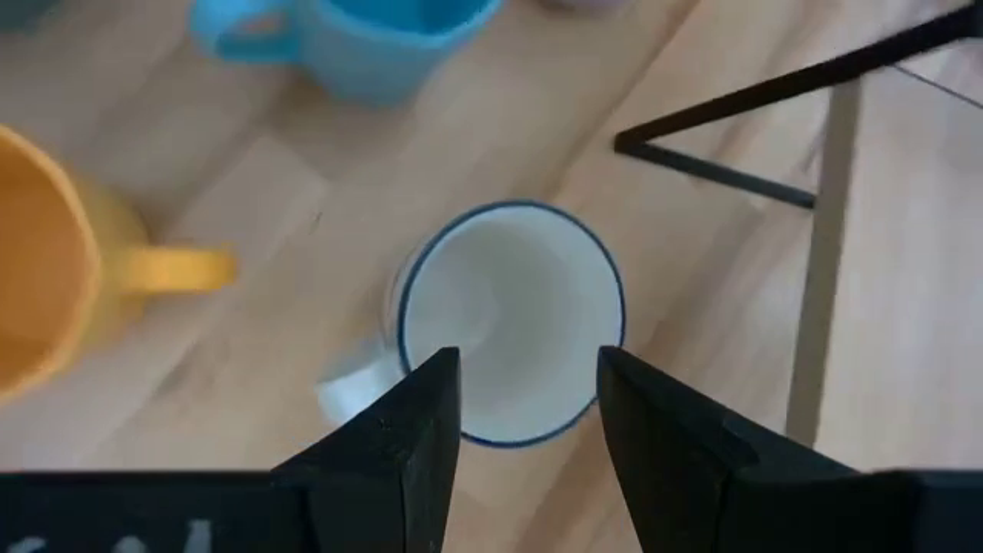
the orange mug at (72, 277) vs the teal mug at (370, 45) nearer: The teal mug
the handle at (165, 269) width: 1.3cm
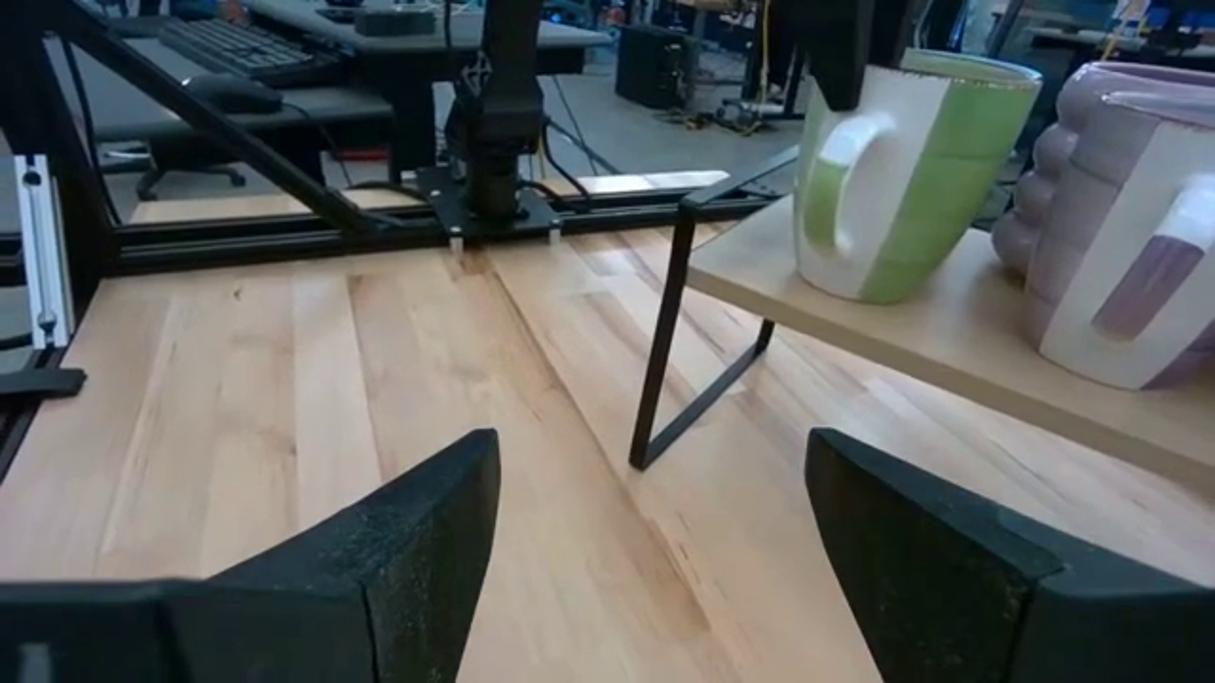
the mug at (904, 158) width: 8.1cm
